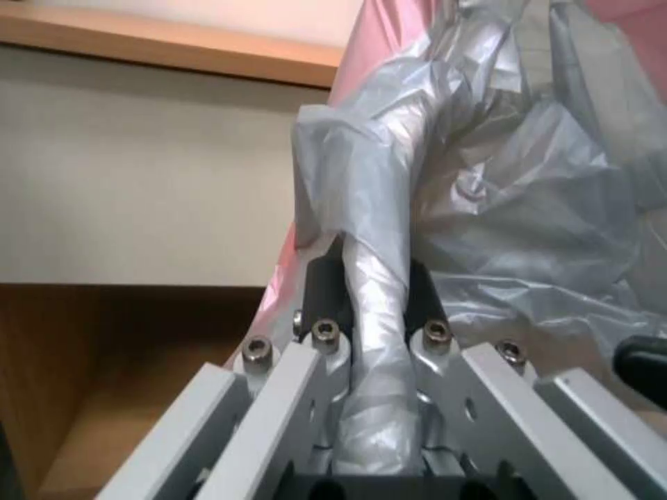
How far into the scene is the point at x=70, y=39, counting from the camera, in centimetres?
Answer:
19.5 cm
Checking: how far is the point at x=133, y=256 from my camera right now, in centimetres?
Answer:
25.6 cm
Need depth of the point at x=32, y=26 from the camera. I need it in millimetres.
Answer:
188 mm
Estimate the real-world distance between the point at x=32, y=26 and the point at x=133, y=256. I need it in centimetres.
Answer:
12.0 cm
